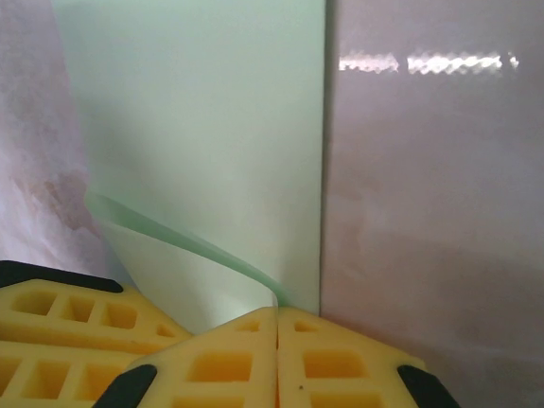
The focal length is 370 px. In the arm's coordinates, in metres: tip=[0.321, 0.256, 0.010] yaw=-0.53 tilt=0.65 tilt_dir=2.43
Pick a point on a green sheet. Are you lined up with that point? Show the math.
Green sheet: at (194, 52)
Going straight down, the gripper lands at: (281, 324)
Gap right in the picture ≈ -0.022 m
Gap up in the picture ≈ 0.065 m
Picture right, in the arm's axes = (cos(yaw), sin(yaw)) = (cos(-0.53), sin(-0.53)) = (0.863, -0.506)
Picture up, in the arm's axes = (-sin(yaw), cos(yaw)) = (0.506, 0.863)
Move = gap right · picture right + gap up · picture up = -0.022 · (0.863, -0.506) + 0.065 · (0.506, 0.863) = (0.014, 0.067) m
Goal = tip + move = (0.321, 0.256) + (0.014, 0.067) = (0.335, 0.323) m
Length of the move = √(0.014² + 0.067²) = 0.068 m
Lined up (within 0.02 m)? 0.068 ≥ 0.02, so no
